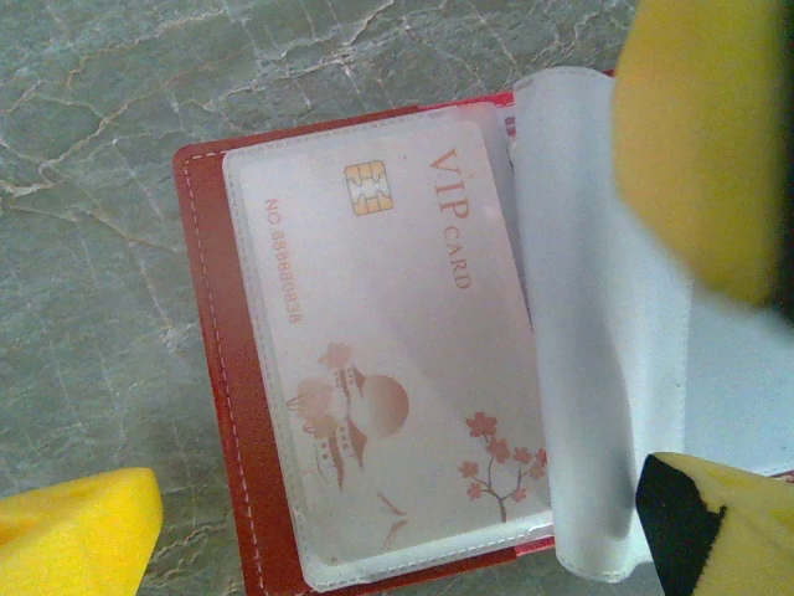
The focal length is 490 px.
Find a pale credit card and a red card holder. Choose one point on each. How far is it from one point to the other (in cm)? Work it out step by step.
Pale credit card: at (395, 344), depth ≈ 10.3 cm
Red card holder: at (268, 551), depth ≈ 10.3 cm
Offset in the image plane ≈ 5.1 cm
Depth offset = 10.3 - 10.3 = 0.0 cm
Straight-line distance = sqrt(offset in the image plane^2 + depth offset^2) = sqrt(5.1^2 + 0.0^2) = 5.1 cm
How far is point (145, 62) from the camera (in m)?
0.117
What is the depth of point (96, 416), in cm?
11.1
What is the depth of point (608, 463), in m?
0.093
